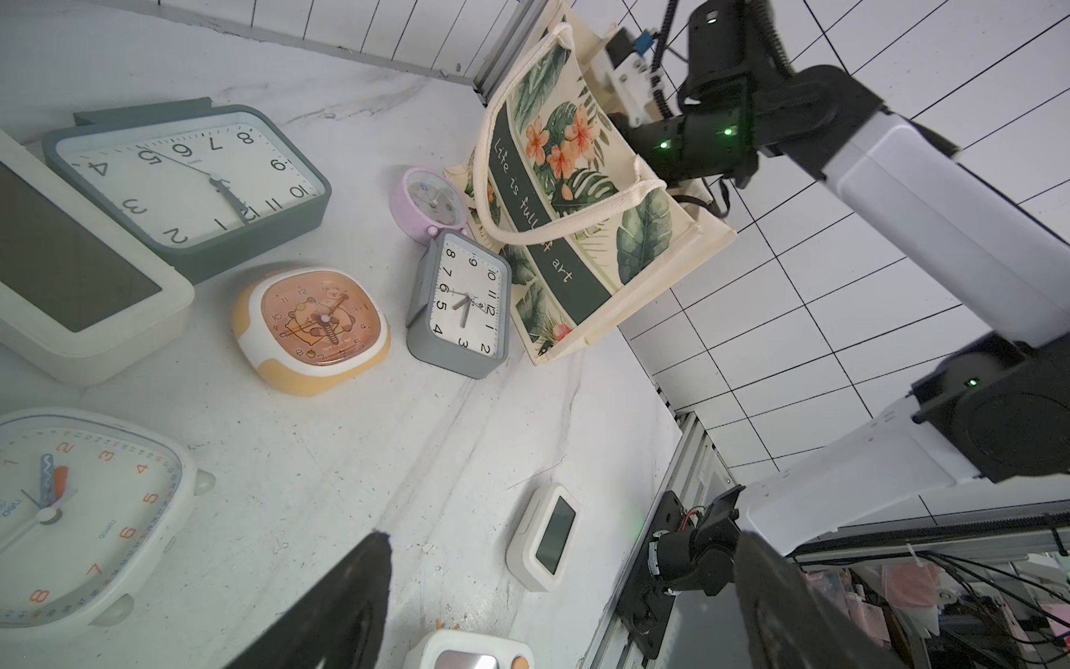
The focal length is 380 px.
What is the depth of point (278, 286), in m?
0.286
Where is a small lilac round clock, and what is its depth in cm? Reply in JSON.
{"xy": [429, 210], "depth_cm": 43.2}
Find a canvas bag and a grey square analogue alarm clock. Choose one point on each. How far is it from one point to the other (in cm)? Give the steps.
Canvas bag: pixel (574, 210), depth ≈ 38.5 cm
Grey square analogue alarm clock: pixel (458, 308), depth ≈ 39.6 cm
Difference in the image plane ≈ 15.3 cm
Depth difference = 39.6 - 38.5 = 1.1 cm
Total distance = √(difference in the image plane² + depth difference²) = √(15.3² + 1.1²) = 15.3 cm
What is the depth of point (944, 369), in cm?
30.4
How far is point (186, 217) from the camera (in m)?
0.269
